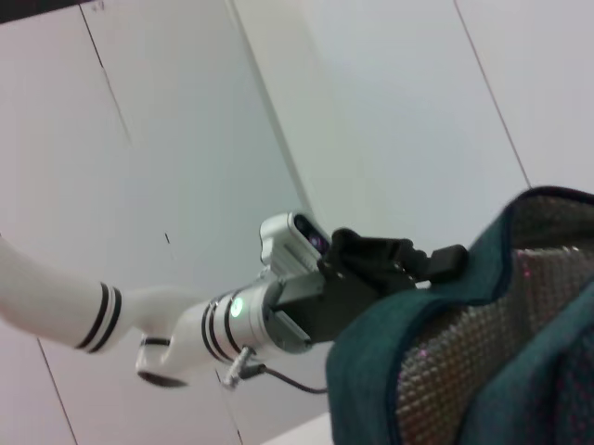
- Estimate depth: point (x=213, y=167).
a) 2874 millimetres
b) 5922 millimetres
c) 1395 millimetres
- c
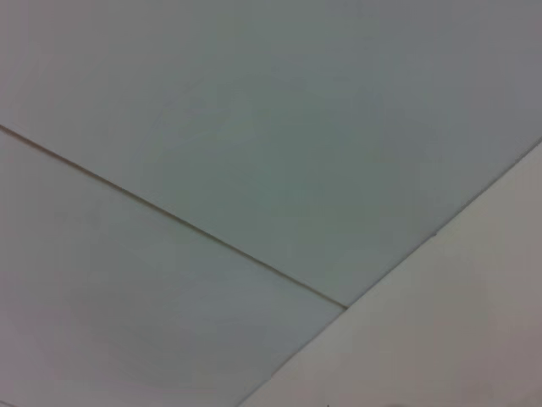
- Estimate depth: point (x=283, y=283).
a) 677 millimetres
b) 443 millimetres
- b
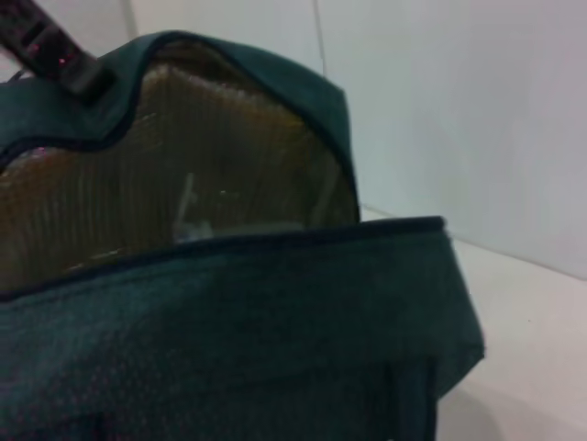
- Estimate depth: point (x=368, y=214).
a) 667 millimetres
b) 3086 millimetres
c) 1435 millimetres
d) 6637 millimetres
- a
